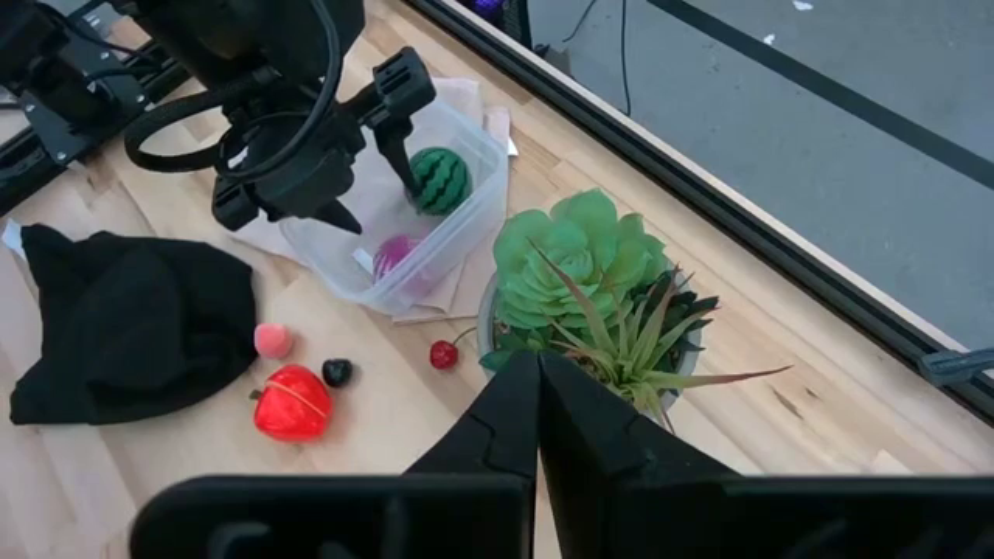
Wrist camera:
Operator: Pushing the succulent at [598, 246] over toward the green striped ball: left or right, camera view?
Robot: Left.
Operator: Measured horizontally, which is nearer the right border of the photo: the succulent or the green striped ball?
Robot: The succulent.
